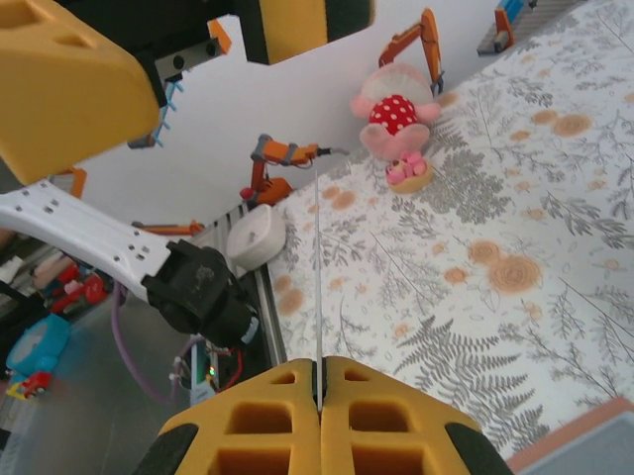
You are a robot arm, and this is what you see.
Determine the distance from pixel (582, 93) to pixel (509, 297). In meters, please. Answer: approx 0.310m
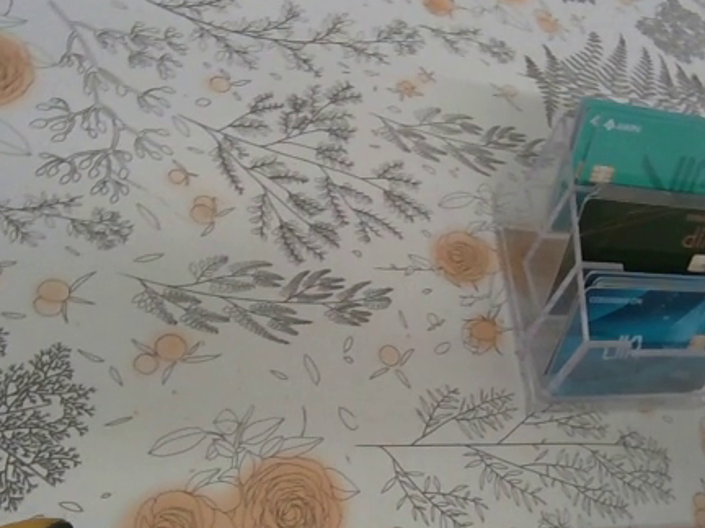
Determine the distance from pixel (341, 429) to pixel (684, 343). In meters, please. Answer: approx 0.164m
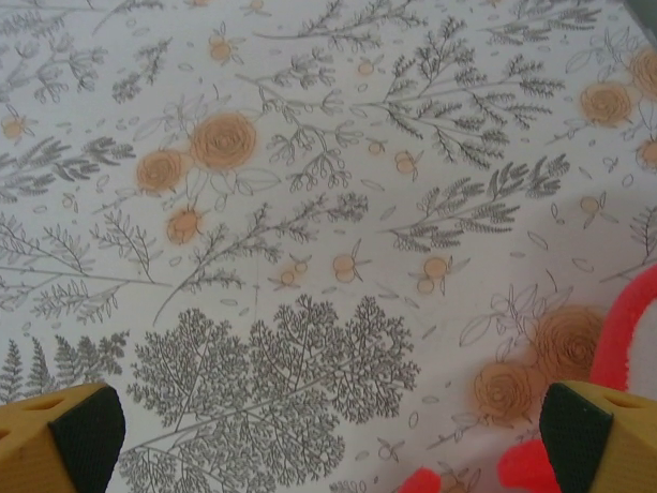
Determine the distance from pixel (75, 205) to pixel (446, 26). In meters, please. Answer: approx 0.250m
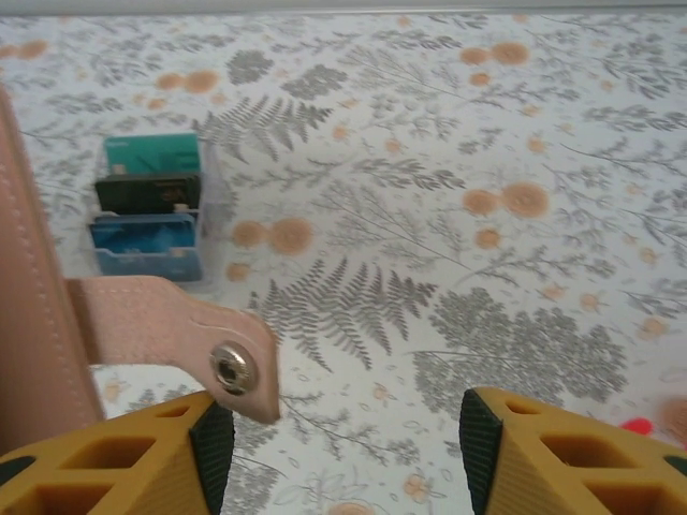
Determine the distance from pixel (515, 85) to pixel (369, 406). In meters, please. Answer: approx 0.366m
